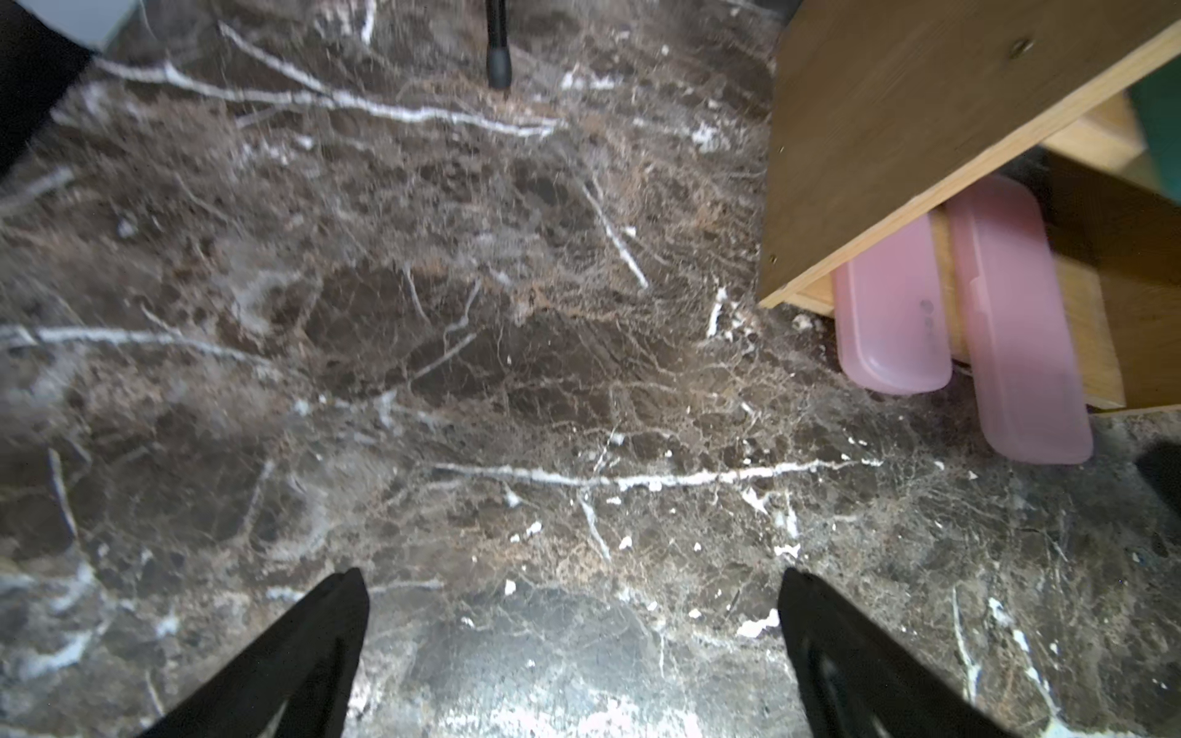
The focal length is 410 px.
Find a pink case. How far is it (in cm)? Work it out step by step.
Pixel: (887, 293)
Edges: (834, 315), (941, 300)
Apparent span = sqrt((941 - 834)^2 + (315 - 300)^2) = 108 px
True span: about 7.7 cm
Depth = focal length * true span / apparent span = 410 * 7.7 / 108 = 29.2 cm
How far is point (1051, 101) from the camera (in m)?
0.144
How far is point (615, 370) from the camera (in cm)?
26.9
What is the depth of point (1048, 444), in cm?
27.4
